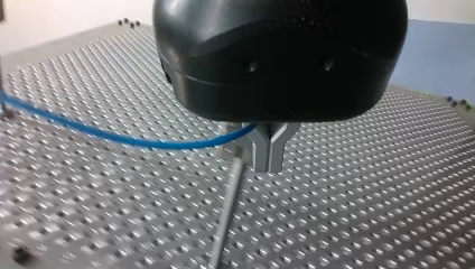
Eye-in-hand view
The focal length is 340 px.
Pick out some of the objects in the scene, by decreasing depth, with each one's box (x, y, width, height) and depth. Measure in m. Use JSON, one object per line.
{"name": "black knob", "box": [12, 247, 22, 19], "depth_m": 0.230}
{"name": "gray metal rod", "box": [209, 158, 36, 111], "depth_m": 0.213}

